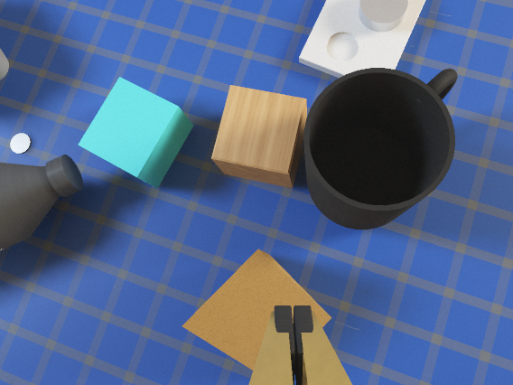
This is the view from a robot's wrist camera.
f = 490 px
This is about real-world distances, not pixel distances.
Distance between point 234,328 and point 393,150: 18 cm
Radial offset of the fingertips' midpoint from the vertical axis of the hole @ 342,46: 20 cm
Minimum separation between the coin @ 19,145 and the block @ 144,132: 7 cm
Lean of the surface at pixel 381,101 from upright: 0 degrees
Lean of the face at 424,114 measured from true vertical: 0 degrees
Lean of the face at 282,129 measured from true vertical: 90 degrees
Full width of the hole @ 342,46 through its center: 3 cm
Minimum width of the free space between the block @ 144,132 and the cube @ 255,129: 4 cm
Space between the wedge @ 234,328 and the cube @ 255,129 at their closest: 5 cm
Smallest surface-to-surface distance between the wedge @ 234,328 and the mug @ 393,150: 5 cm
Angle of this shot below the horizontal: 78 degrees
